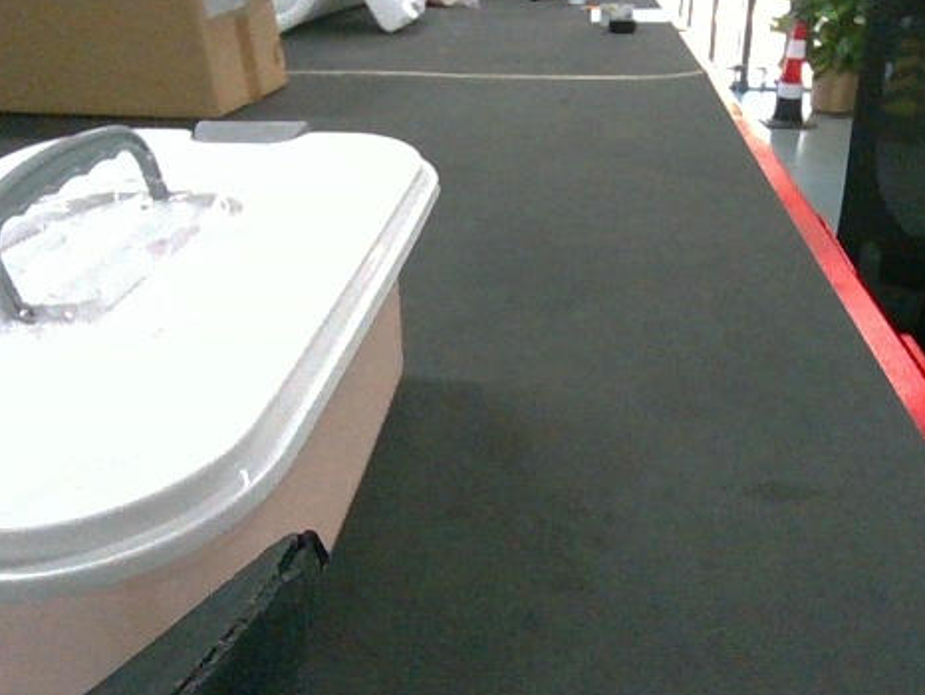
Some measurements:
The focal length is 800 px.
Relative to the gripper, is the grey handle at (68, 159) on the left?
=> Yep
If the end effector travels 14 cm straight along where it's pointed, does it stop short of the grey handle at (68, 159)?
=> Yep
